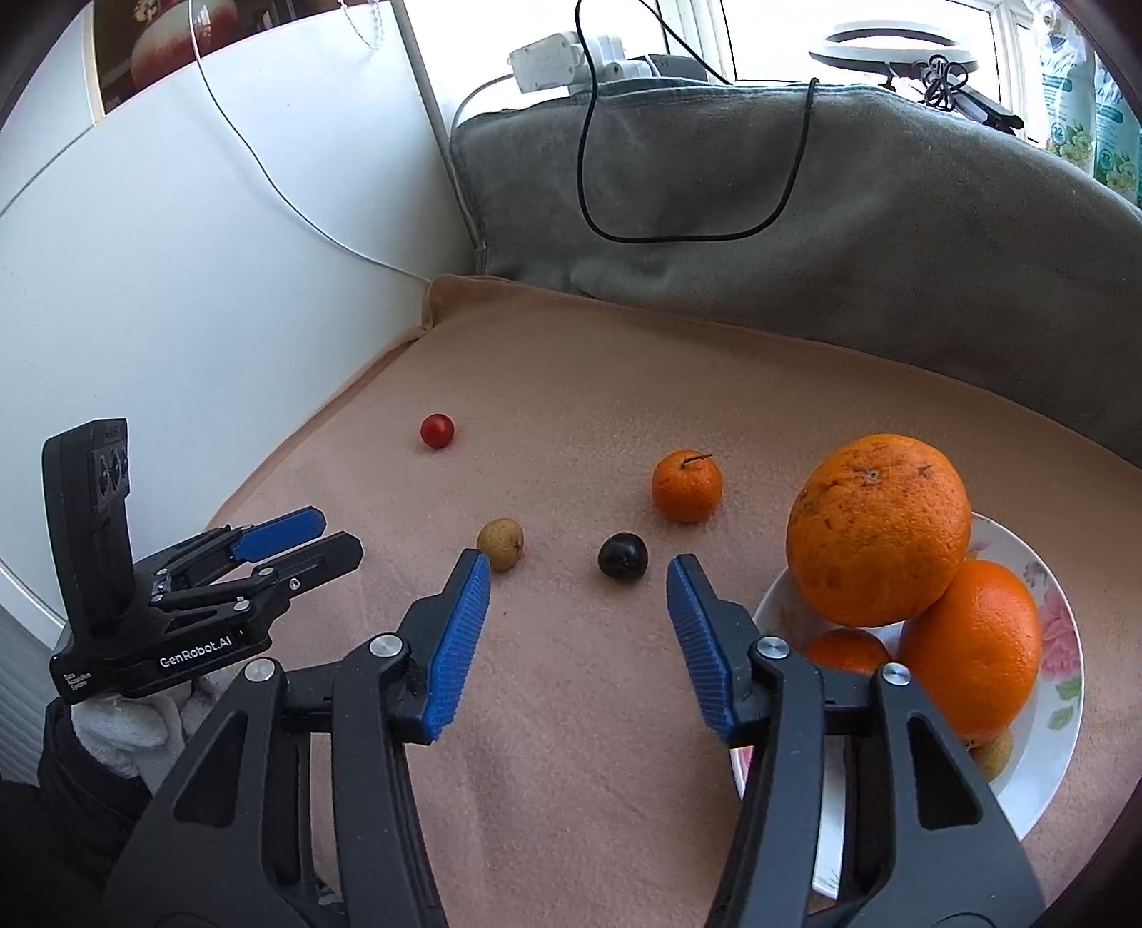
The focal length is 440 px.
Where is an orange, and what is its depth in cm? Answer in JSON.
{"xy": [878, 533], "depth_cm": 10.8}
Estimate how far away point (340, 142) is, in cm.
28.8
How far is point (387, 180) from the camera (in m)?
0.346
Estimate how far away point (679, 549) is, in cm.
21.3
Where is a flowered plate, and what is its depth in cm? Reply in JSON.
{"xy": [783, 610], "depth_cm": 15.4}
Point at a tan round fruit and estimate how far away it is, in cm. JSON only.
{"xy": [501, 540], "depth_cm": 22.1}
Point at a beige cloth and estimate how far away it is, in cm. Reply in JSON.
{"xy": [577, 797], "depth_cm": 13.6}
